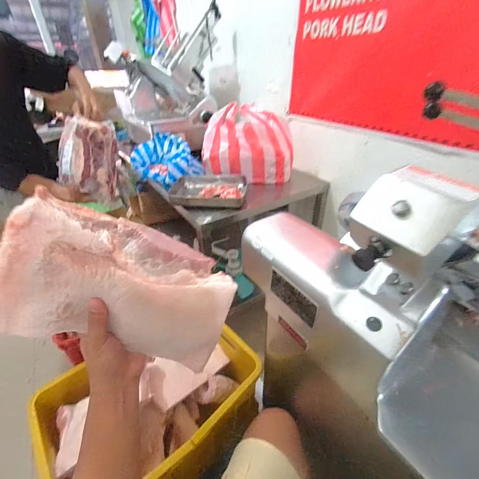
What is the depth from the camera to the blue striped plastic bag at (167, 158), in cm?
124.6
